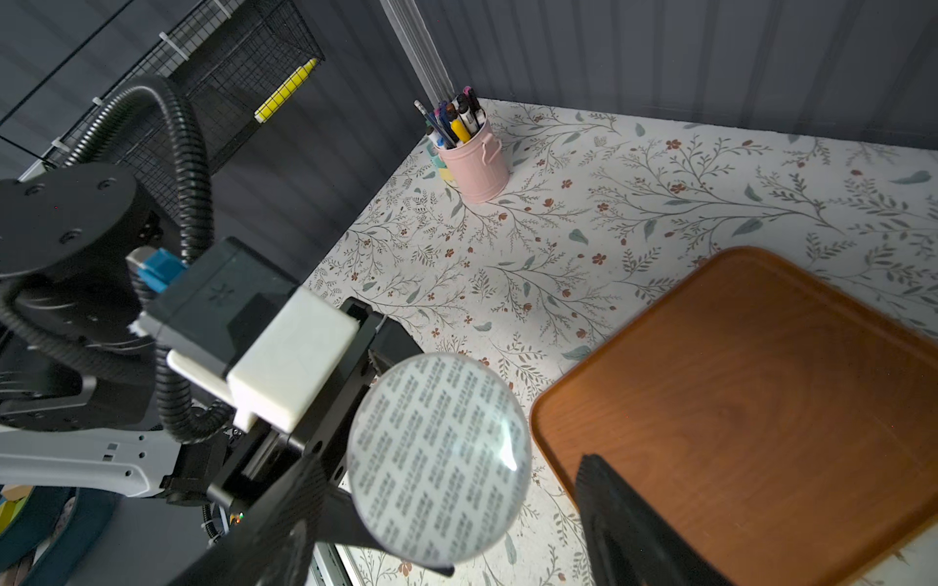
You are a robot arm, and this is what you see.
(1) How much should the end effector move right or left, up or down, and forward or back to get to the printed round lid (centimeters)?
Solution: Left by 0.5 cm, then up by 0.3 cm, then forward by 0.2 cm
